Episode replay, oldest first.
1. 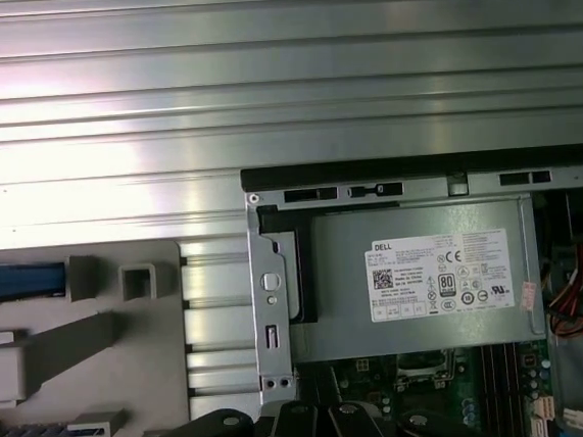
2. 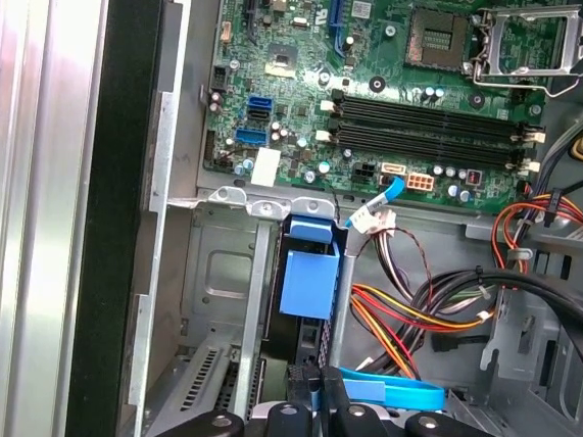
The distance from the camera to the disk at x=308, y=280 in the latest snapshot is 0.162 m.
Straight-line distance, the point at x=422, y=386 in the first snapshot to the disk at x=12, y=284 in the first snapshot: 0.326 m.
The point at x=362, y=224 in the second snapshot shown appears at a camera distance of 0.250 m.
